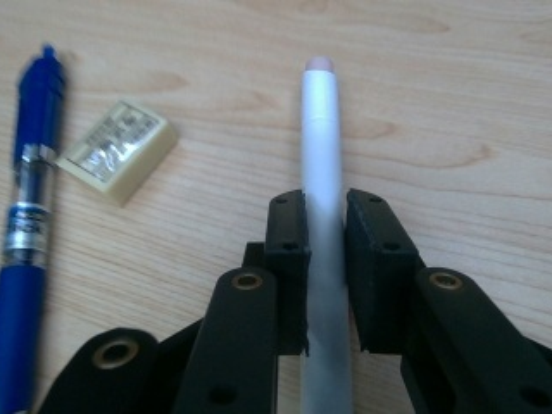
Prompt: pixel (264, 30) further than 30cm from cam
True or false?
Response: false

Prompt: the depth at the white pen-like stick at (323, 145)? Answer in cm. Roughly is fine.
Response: 10cm

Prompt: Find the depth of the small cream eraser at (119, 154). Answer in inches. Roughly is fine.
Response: 5in

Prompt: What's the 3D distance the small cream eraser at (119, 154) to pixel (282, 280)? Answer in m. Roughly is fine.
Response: 0.08m

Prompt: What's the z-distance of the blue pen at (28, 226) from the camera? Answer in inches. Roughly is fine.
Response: 5in

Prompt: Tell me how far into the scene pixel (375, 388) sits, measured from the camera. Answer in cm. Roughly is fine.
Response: 10cm

